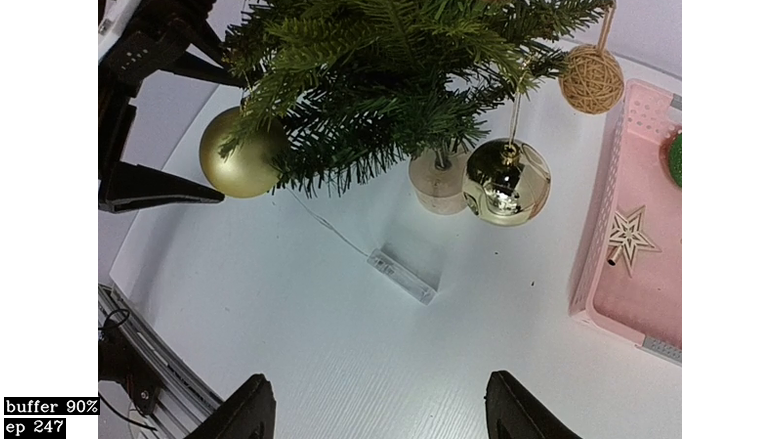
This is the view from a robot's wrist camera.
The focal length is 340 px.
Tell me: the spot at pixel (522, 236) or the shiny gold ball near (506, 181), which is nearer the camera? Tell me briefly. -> It's the shiny gold ball near (506, 181).
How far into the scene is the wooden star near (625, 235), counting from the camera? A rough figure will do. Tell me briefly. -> Somewhere near 32 cm.
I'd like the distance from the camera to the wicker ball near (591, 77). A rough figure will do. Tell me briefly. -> Looks like 20 cm.
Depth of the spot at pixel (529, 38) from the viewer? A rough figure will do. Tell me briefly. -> I'd say 16 cm.
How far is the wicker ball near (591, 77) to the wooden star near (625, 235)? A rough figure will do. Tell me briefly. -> I'd say 21 cm.
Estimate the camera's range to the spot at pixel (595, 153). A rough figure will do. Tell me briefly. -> Close to 37 cm.
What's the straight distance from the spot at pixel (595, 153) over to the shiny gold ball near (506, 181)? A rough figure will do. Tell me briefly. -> Estimated: 27 cm.
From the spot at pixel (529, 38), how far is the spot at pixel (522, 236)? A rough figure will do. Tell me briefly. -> Around 24 cm.
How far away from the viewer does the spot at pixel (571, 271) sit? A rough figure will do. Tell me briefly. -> About 33 cm.
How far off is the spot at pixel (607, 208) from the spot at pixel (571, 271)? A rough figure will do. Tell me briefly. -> Just about 8 cm.
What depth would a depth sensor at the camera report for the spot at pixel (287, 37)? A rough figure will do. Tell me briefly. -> The spot at pixel (287, 37) sits about 11 cm away.
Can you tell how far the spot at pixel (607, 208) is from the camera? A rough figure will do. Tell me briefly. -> 29 cm, roughly.
